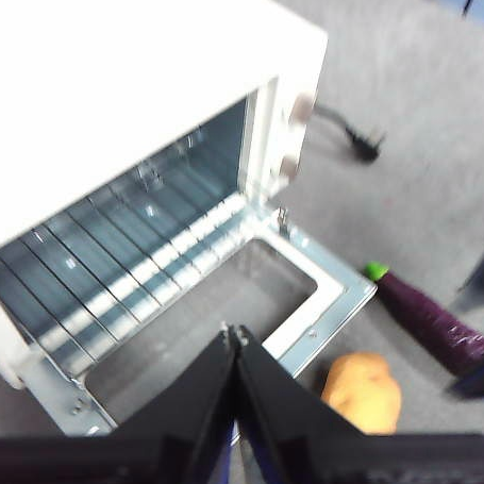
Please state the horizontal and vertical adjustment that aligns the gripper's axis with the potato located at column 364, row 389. 10.5 centimetres to the right and 18.0 centimetres down
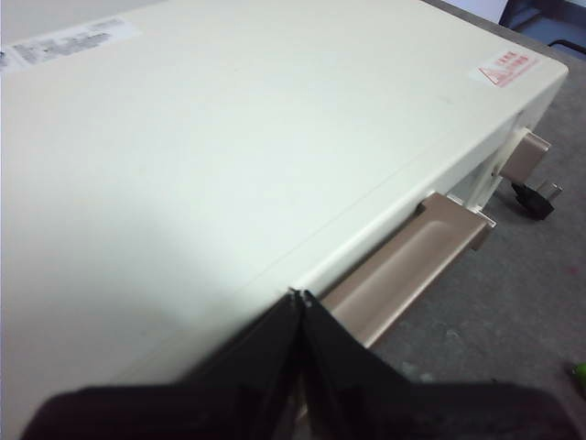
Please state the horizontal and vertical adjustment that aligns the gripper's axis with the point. 0.1 centimetres to the left and 0.7 centimetres up
